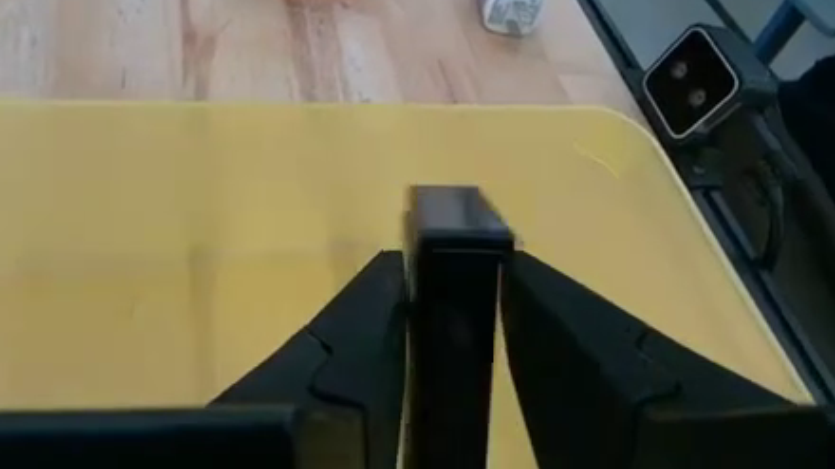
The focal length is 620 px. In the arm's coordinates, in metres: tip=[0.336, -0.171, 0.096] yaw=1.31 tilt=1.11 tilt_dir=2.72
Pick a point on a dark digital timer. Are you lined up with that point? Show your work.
Dark digital timer: pixel (456, 272)
Spot straight below the gripper: (449, 271)
Offset right in the picture ≈ -0.003 m
Offset up in the picture ≈ -0.007 m
Picture right, in the arm's axes = (cos(yaw), sin(yaw)) = (cos(1.31), sin(1.31)) = (0.258, 0.966)
Picture up, in the arm's axes = (-sin(yaw), cos(yaw)) = (-0.966, 0.258)
Move = offset right × picture right + offset up × picture up = -0.003 × (0.258, 0.966) + (-0.007) × (-0.966, 0.258) = (0.006, -0.005) m
Goal = tip + move = (0.336, -0.171) + (0.006, -0.005) = (0.342, -0.176) m
Length of the move = √(0.006² + (-0.005)²) = 0.008 m
Lined up (within 0.02 m)? 0.008 < 0.02, so yes
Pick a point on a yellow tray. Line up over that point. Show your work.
Yellow tray: pixel (65, 234)
Spot straight below the gripper: (449, 271)
Offset right in the picture ≈ -0.083 m
Offset up in the picture ≈ 0.044 m
Picture right, in the arm's axes = (cos(yaw), sin(yaw)) = (cos(1.31), sin(1.31)) = (0.258, 0.966)
Picture up, in the arm's axes = (-sin(yaw), cos(yaw)) = (-0.966, 0.258)
Move = offset right × picture right + offset up × picture up = -0.083 × (0.258, 0.966) + 0.044 × (-0.966, 0.258) = (-0.064, -0.069) m
Goal = tip + move = (0.336, -0.171) + (-0.064, -0.069) = (0.272, -0.240) m
Length of the move = √((-0.064)² + (-0.069)²) = 0.094 m
Lined up to begin with (within 0.02 m)? 0.094 ≥ 0.02, so no
